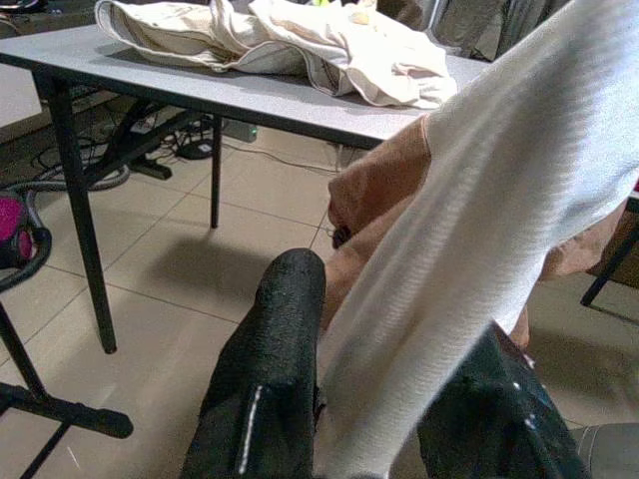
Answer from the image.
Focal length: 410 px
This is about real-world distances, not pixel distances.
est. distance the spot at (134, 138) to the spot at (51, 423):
61.4 centimetres
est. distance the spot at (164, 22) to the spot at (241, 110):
22.7 centimetres
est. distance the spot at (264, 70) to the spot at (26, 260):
93.2 centimetres
